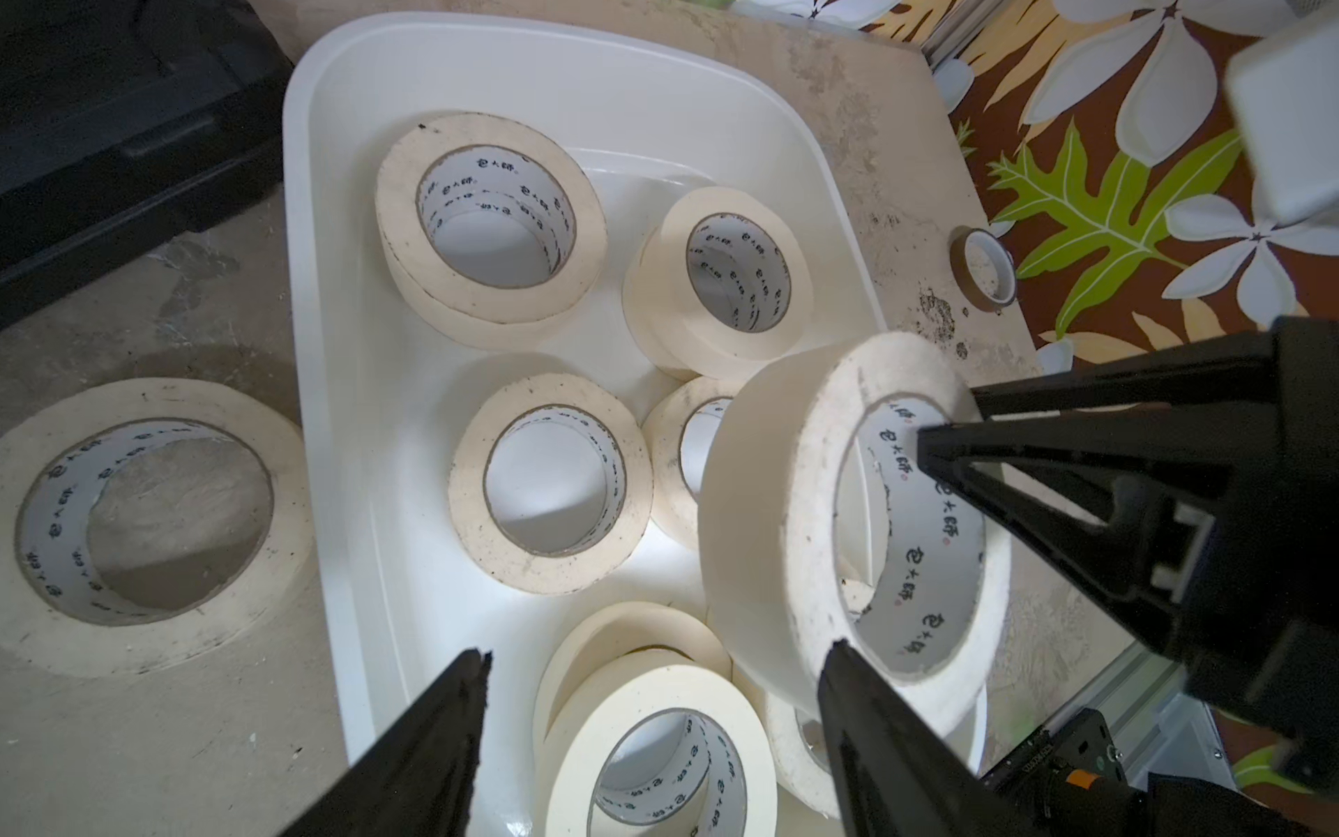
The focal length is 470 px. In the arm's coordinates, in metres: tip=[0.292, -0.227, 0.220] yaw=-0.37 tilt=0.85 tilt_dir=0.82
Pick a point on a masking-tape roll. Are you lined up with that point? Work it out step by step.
Masking-tape roll: at (109, 643)
Going straight down, the gripper lands at: (528, 606)
Offset right in the picture ≈ -0.165 m
Offset up in the picture ≈ -0.006 m
Picture right, in the arm's axes = (cos(yaw), sin(yaw)) = (cos(-0.37), sin(-0.37)) = (0.932, -0.362)
Picture up, in the arm's axes = (-sin(yaw), cos(yaw)) = (0.362, 0.932)
Move = offset right × picture right + offset up × picture up = -0.165 × (0.932, -0.362) + (-0.006) × (0.362, 0.932) = (-0.156, 0.054) m
Goal = tip + move = (0.292, -0.227) + (-0.156, 0.054) = (0.136, -0.173) m
Distance to move = √((-0.156)² + 0.054²) = 0.165 m
Lined up (within 0.02 m)? 0.165 ≥ 0.02, so no
